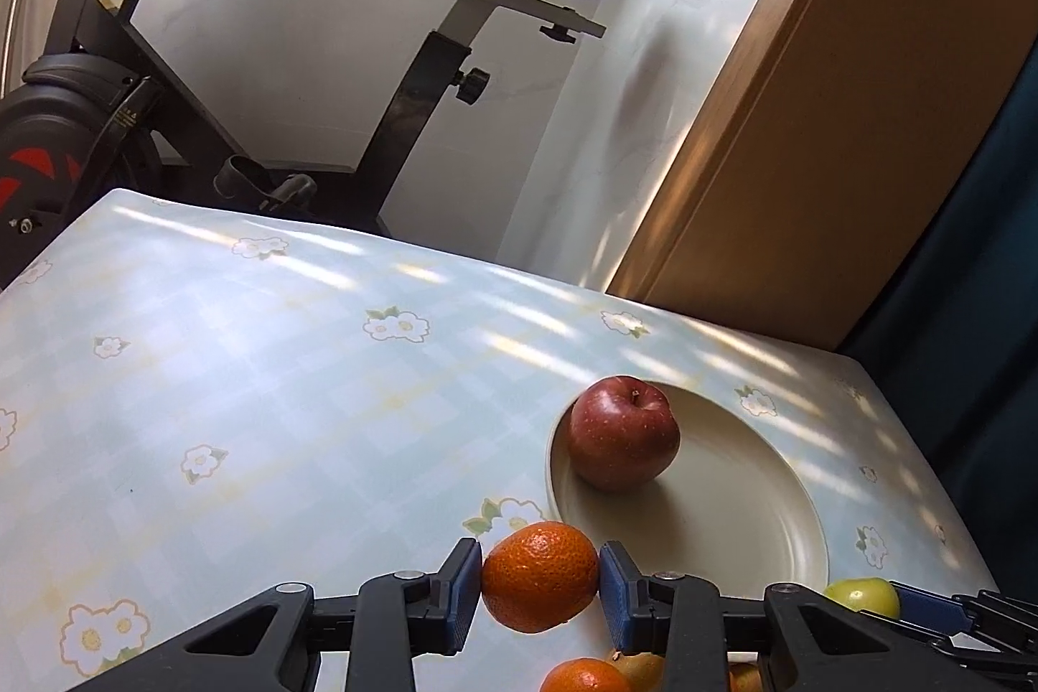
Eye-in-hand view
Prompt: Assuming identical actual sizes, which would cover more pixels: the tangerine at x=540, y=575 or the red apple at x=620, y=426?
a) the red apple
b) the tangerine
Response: b

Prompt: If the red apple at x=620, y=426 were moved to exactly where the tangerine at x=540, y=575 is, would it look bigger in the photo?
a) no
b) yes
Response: b

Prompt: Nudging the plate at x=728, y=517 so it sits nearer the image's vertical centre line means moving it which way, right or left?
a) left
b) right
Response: a

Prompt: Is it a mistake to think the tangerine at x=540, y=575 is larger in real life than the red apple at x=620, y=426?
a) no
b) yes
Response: b

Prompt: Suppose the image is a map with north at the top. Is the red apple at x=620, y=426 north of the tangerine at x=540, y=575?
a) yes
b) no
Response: a

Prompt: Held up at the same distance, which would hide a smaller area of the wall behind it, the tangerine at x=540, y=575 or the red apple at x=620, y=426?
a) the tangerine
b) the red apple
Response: a

